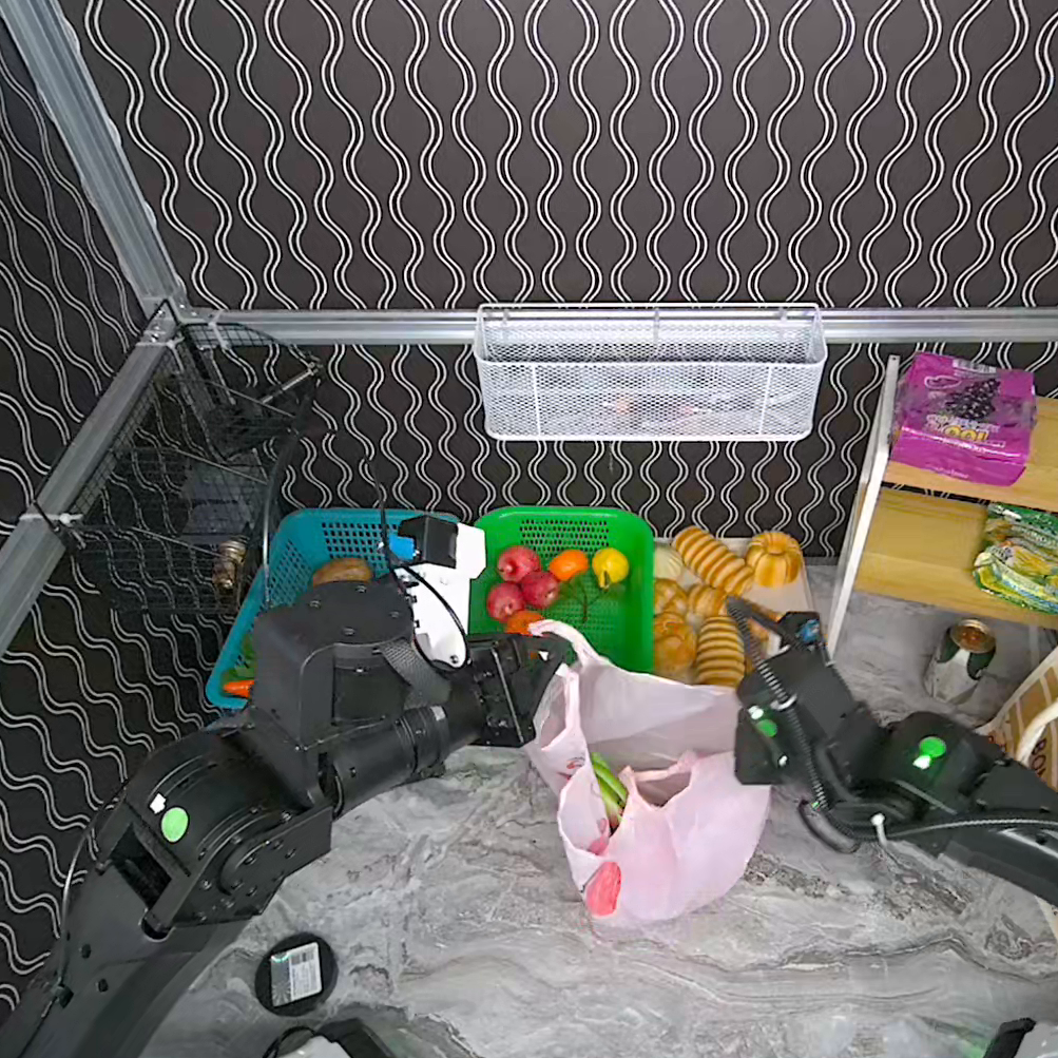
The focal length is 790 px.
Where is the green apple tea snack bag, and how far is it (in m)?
(1035, 559), 0.974 m
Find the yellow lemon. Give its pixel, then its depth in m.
(609, 565), 1.159 m
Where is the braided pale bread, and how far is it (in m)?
(672, 600), 1.131 m
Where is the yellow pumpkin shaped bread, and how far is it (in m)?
(774, 559), 1.179 m
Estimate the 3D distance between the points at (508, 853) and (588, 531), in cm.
49.5
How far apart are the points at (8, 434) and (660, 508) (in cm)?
78.5
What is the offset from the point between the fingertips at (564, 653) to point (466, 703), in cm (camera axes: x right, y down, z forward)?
-5.2, 2.9, -9.8
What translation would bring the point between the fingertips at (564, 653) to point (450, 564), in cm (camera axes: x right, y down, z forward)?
-6.4, -5.6, -8.4
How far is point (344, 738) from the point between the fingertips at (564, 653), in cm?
20.1
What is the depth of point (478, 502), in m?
1.201
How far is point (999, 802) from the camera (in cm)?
48.4
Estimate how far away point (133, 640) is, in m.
0.889
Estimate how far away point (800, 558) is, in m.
1.201
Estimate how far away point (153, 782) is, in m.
0.371
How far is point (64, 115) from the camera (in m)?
0.763
